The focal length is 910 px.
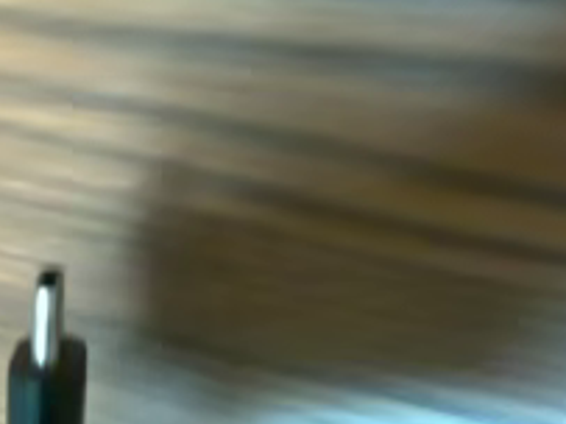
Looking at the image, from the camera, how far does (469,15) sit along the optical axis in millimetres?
80

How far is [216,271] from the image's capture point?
9.8cm

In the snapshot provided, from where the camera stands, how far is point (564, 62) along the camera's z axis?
80 mm

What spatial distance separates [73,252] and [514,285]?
46 mm

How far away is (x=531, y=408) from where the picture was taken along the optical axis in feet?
0.309

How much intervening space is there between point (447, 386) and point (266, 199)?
0.026 m

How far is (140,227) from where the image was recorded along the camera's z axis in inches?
3.85

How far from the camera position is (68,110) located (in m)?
0.094

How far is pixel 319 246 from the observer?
0.305 feet

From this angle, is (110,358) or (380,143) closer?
(380,143)

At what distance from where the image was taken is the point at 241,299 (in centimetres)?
9.8

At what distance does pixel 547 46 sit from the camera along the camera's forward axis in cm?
7.9

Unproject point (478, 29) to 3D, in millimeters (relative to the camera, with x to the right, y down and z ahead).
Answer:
(15, -15, 80)

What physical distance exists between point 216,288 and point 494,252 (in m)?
0.028

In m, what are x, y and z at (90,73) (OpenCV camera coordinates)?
(-0.020, -0.014, 0.091)

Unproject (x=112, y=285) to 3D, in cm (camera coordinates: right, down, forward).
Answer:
(-1.9, 0.8, 10.3)

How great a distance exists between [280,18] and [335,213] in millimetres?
20

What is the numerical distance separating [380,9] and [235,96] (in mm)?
16

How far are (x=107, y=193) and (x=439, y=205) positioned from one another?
0.111 feet
